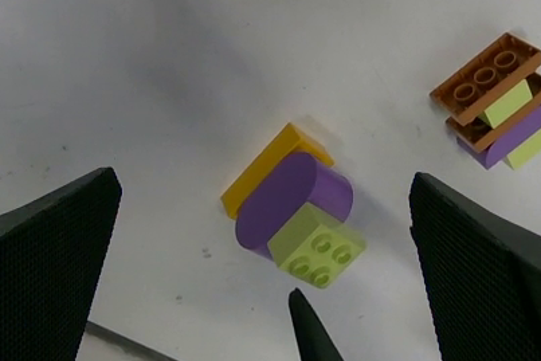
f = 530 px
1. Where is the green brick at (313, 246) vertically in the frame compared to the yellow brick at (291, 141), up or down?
down
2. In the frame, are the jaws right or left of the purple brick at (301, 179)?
left
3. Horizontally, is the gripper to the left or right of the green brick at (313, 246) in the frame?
left
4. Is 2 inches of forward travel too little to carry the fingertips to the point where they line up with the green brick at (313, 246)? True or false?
false
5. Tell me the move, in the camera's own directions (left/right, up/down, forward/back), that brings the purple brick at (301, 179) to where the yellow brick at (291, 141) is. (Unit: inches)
left by 0.2, up by 0.7 and forward by 1.0
